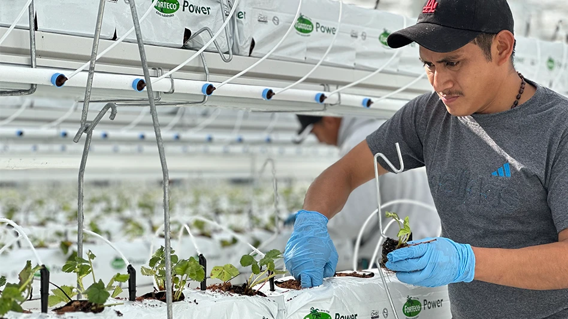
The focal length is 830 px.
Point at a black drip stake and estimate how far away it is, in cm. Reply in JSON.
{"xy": [44, 287], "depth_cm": 146.3}
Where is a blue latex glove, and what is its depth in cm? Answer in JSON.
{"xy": [433, 263], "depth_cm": 159.5}
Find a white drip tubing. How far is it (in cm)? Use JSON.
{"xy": [108, 243], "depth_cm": 172.9}
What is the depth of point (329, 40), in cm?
218.2
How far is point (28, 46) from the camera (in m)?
1.657
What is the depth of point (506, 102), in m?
1.781
